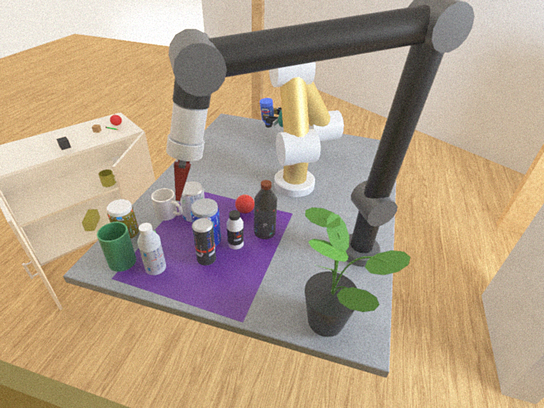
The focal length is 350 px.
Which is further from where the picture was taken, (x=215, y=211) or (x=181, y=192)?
(x=215, y=211)

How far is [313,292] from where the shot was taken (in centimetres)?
77.7

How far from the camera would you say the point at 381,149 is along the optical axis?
0.79m

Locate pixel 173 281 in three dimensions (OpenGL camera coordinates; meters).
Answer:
(-0.259, -0.204, -0.920)

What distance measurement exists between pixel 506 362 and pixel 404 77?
1.52 meters

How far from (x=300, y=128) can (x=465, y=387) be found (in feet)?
4.58

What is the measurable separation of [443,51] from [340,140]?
911 millimetres

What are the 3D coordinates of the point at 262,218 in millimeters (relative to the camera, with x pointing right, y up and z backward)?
(-26, -42, -1001)

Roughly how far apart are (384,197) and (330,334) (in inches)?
13.64

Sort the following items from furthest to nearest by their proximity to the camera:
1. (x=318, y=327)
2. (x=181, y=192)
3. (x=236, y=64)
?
1. (x=318, y=327)
2. (x=181, y=192)
3. (x=236, y=64)

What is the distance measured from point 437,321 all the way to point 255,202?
4.557ft

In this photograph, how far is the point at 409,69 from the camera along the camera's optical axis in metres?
0.68

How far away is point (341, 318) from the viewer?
0.74m

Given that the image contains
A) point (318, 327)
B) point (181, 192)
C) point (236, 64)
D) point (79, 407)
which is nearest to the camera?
point (79, 407)

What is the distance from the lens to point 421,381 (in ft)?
5.22

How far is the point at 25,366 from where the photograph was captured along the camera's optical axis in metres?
1.58

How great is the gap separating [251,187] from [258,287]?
43.8 centimetres

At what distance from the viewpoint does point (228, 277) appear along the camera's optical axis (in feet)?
3.08

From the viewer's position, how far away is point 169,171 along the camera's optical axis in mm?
1314

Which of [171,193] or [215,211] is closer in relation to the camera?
[215,211]

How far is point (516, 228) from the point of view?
236.8 centimetres

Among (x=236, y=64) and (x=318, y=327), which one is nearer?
(x=236, y=64)

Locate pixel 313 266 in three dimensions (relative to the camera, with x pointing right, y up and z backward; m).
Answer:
(0.116, -0.175, -0.977)
